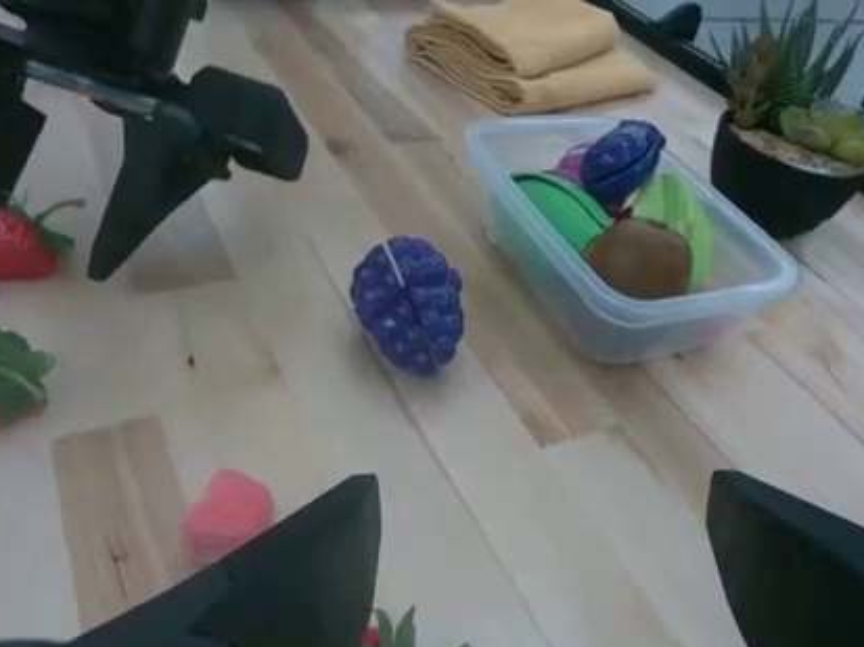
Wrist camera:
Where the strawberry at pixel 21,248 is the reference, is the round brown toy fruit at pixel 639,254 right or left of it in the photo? right
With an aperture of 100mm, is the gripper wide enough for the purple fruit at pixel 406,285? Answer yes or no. yes
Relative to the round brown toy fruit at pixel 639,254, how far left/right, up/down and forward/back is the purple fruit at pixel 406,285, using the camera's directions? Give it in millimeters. 102mm to the left, then 16mm down, then 13mm back
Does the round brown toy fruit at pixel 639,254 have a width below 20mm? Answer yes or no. no
